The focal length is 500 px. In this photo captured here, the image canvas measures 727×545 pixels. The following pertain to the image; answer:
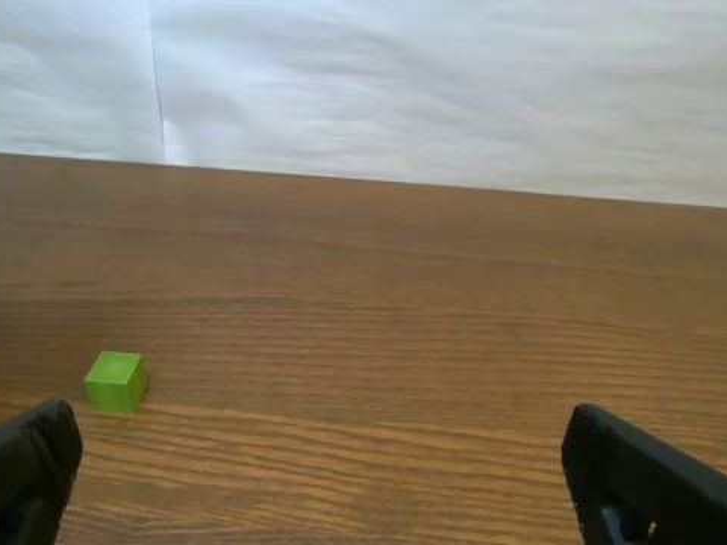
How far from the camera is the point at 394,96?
581mm

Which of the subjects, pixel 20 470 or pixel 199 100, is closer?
pixel 20 470

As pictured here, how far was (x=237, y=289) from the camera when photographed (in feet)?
1.368

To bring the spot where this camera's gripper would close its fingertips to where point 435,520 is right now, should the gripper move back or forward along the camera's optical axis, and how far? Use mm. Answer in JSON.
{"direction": "forward", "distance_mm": 165}

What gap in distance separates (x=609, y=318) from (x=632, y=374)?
68 mm

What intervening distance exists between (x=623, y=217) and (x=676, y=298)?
0.545ft

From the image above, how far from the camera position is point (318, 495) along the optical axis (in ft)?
0.873

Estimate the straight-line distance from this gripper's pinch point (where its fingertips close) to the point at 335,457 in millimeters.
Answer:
204

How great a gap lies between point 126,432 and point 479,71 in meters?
0.506

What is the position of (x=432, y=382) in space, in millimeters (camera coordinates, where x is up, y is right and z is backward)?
(-77, 47, -350)

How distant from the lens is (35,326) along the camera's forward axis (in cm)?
35.2

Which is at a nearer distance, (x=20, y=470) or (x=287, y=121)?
(x=20, y=470)

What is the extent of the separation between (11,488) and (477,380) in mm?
316

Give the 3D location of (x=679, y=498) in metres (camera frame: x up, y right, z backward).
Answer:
(-0.032, 0.044, -0.073)

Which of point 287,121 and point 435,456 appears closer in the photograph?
point 435,456

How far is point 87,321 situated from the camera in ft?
1.186

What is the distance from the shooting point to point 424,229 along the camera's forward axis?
0.539m

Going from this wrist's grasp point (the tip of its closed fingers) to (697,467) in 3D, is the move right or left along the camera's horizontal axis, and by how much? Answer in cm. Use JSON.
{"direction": "right", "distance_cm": 5.8}

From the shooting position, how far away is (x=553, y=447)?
0.315 meters

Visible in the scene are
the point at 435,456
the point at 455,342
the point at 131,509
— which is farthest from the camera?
the point at 455,342

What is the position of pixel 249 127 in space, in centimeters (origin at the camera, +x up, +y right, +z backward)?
(17.7, -14.1, -59.9)

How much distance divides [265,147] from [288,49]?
4.69 inches

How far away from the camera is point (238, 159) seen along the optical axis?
62.1 cm

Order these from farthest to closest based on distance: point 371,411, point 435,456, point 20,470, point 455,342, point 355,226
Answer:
point 355,226 → point 455,342 → point 371,411 → point 435,456 → point 20,470

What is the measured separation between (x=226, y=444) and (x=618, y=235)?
483 mm

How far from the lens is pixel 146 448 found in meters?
0.275

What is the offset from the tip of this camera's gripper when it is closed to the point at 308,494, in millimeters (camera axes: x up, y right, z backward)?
(-89, -22, -167)
